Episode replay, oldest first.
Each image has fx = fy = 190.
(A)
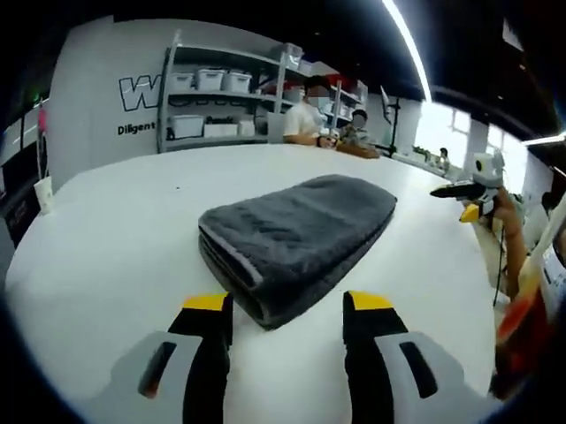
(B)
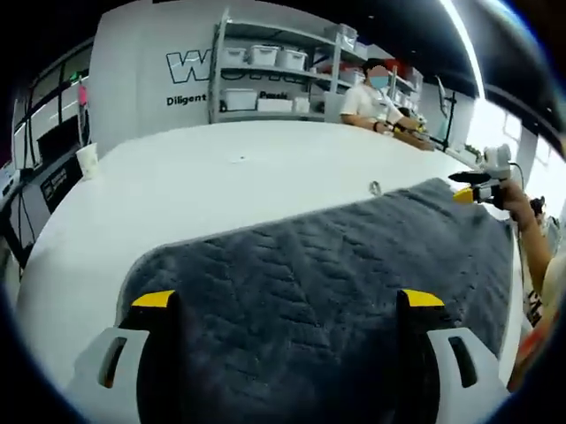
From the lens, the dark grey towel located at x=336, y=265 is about 15.4 cm away.
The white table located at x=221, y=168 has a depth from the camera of 33.4 cm.
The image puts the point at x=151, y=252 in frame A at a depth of 17.5 cm.
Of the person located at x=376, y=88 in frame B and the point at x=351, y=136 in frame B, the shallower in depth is the point at x=351, y=136 in frame B.
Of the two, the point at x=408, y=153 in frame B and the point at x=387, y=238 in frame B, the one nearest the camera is the point at x=387, y=238 in frame B.
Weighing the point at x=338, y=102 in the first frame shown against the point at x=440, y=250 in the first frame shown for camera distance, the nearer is the point at x=440, y=250 in the first frame shown.
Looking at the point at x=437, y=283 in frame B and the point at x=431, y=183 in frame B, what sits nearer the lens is the point at x=437, y=283 in frame B.
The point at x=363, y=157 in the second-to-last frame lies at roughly 118.6 cm from the camera.
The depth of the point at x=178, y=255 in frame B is 14.4 cm.
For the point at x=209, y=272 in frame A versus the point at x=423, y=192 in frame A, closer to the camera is the point at x=209, y=272 in frame A.
